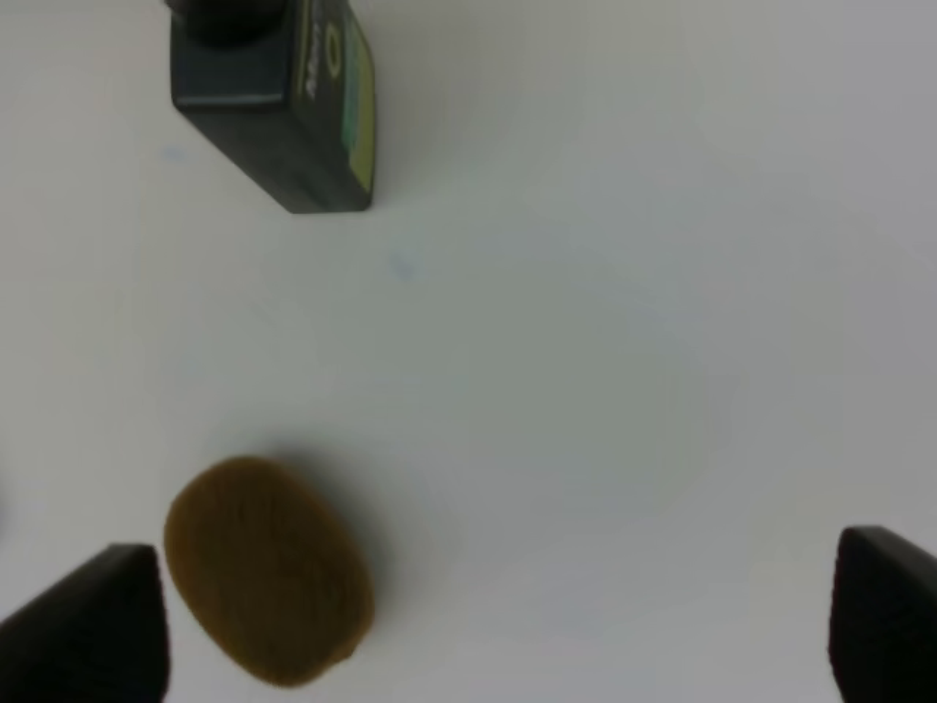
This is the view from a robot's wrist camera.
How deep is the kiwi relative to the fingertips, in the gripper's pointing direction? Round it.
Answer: Something like 6 in.
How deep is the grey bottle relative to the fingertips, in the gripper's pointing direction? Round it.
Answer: Something like 6 in.
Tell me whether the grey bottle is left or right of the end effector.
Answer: From what I can see, left.
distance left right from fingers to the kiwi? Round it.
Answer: Roughly 3 in to the left for the kiwi.
